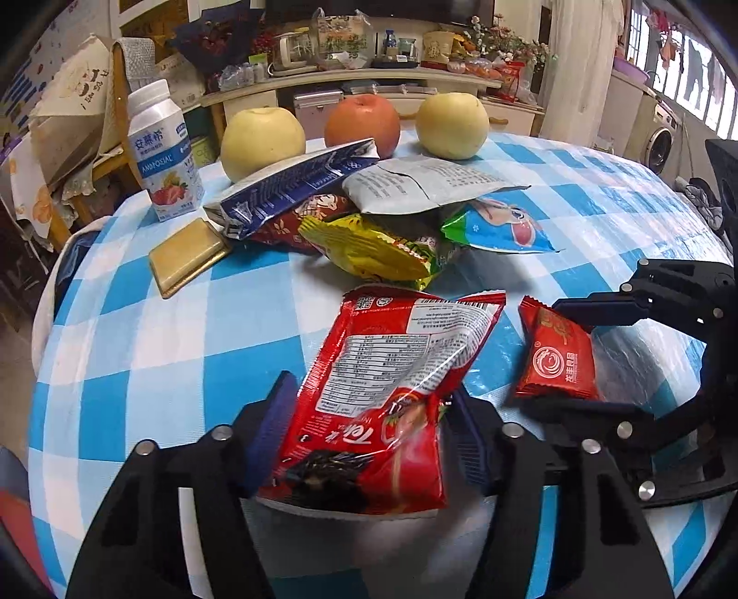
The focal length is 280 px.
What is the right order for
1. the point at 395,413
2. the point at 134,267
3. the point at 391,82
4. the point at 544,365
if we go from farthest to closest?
the point at 391,82 > the point at 134,267 > the point at 544,365 > the point at 395,413

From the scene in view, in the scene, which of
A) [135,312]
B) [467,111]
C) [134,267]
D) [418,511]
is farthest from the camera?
[467,111]

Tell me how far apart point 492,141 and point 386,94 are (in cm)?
101.8

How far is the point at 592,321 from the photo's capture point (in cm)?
12.2

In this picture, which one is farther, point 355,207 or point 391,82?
point 391,82

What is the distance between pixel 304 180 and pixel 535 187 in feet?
0.761

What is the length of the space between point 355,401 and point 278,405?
2.8cm

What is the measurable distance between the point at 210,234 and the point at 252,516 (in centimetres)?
18.0

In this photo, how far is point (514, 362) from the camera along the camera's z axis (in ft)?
0.423

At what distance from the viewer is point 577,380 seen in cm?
9.8

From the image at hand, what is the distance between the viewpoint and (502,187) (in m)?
0.136

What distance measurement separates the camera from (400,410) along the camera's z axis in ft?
0.285

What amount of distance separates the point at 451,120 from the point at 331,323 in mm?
227

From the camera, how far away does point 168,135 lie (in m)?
0.159

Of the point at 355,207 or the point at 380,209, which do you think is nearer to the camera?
the point at 380,209

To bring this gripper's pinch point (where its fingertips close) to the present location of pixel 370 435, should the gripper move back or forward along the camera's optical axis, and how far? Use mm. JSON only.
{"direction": "back", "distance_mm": 48}

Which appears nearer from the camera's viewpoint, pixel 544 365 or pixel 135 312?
pixel 544 365

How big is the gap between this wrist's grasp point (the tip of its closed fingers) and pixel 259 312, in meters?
0.070

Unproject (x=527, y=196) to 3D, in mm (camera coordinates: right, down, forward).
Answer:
(151, -104, 229)

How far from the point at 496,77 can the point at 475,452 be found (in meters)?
1.663

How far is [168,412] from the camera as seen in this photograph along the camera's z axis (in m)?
0.109

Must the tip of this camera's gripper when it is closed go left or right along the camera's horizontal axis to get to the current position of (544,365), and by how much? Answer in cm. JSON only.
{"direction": "right", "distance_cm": 7.7}

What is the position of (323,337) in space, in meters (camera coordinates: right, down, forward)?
(-0.024, 0.016, 0.139)

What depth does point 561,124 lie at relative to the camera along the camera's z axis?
3.661 feet

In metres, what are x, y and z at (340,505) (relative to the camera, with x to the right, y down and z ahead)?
(-0.009, 0.060, 0.069)

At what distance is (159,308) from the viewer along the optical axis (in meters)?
0.149

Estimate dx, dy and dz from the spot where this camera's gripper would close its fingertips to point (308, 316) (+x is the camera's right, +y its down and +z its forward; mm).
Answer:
(-32, -29, 16)
